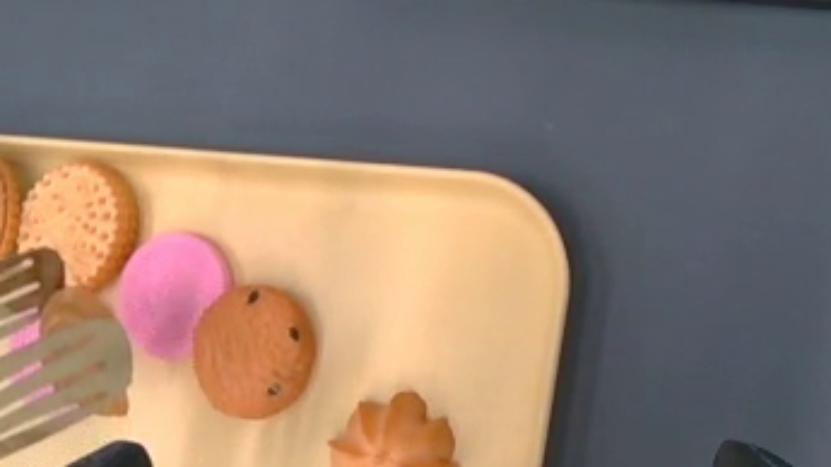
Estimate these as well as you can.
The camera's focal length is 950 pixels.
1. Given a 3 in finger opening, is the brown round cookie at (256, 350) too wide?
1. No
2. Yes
1
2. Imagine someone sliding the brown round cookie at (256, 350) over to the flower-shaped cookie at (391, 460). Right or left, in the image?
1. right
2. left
1
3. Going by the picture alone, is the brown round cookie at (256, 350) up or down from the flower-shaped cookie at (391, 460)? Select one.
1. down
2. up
2
